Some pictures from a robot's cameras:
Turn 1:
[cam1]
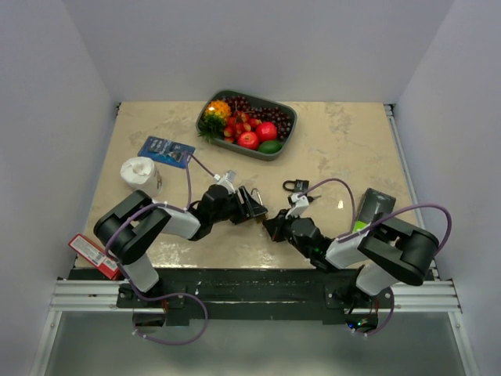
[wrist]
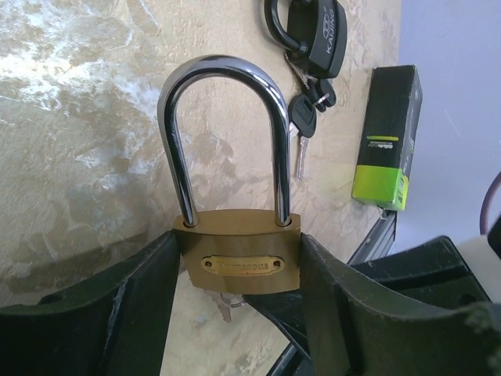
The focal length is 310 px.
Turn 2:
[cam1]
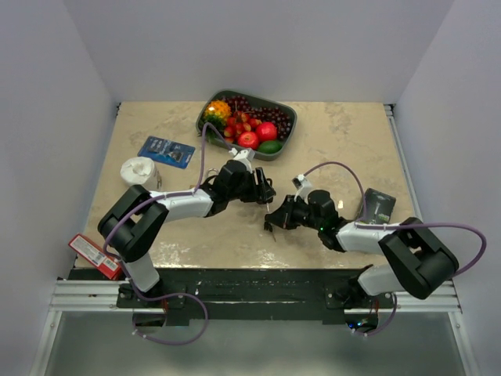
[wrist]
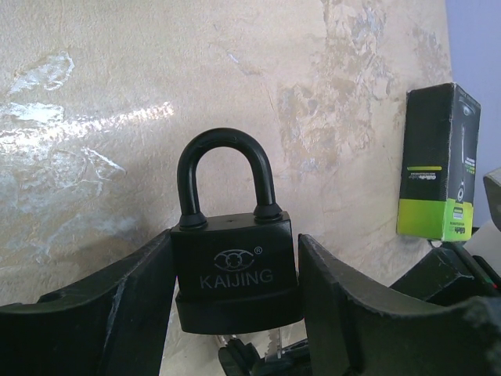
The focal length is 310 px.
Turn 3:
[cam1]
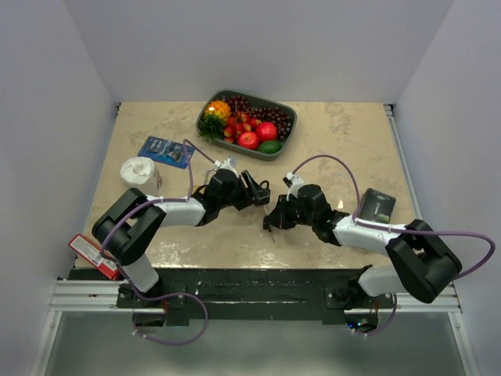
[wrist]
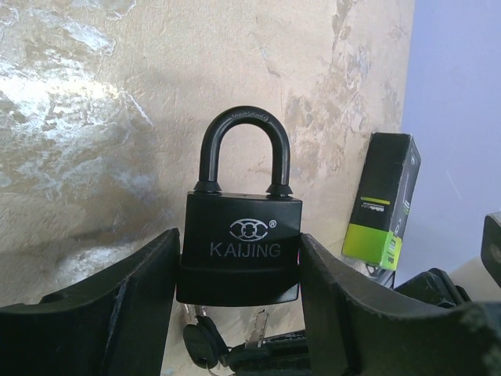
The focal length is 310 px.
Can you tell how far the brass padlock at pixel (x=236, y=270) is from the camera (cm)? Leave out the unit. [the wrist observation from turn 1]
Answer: 14.0
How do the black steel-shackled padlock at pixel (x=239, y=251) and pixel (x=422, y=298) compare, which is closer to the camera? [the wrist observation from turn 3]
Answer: black steel-shackled padlock at pixel (x=239, y=251)
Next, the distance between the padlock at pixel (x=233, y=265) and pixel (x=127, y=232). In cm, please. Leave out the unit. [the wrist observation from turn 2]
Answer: 8.4
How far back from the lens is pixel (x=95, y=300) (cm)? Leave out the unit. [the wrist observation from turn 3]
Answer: 7.0
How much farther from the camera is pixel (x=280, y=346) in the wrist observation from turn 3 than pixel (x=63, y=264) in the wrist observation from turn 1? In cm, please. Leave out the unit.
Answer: 5.6
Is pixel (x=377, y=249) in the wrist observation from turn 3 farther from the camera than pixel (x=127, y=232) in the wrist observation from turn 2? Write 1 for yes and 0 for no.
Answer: 1
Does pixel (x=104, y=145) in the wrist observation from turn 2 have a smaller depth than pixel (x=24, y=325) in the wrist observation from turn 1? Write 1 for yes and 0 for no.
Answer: 0
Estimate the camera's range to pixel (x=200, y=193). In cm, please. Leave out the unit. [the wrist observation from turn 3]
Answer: 13.2
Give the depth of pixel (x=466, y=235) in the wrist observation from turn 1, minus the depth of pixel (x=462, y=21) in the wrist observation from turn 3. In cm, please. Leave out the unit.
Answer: 8.6
